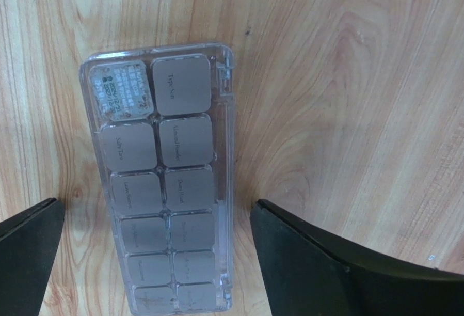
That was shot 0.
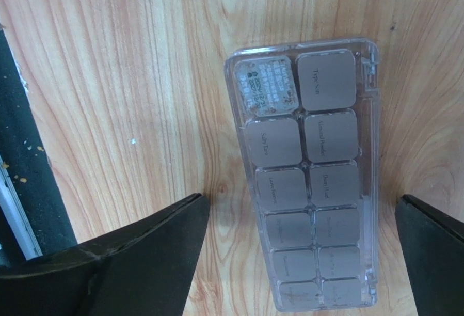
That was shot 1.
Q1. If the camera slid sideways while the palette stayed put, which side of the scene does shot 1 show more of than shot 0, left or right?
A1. Left.

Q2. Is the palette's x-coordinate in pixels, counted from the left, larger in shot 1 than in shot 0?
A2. Yes.

